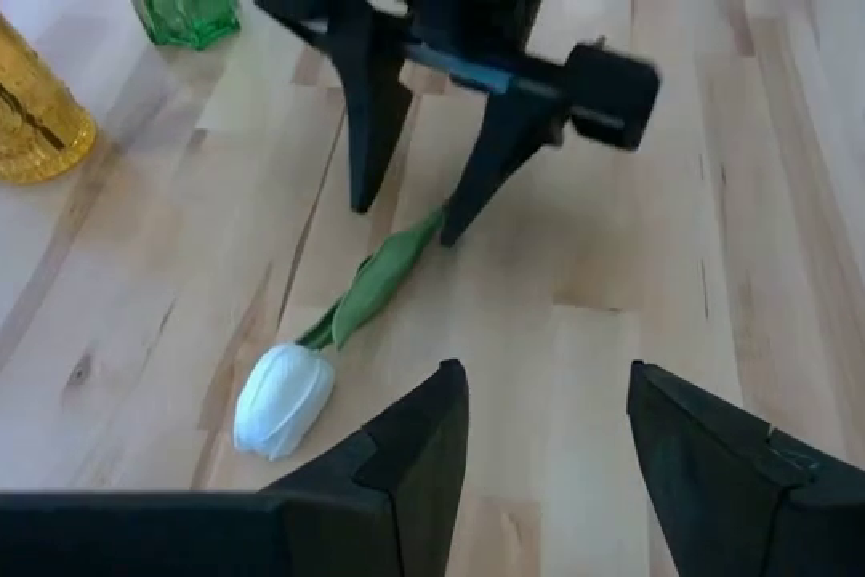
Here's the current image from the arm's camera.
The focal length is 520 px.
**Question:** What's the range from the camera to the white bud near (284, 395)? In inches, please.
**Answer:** 8.2 inches

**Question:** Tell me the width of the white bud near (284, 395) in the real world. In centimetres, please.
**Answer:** 3.1 centimetres

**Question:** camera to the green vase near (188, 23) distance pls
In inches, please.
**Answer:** 13.1 inches

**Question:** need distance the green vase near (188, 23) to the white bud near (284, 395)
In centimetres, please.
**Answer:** 27.5 centimetres

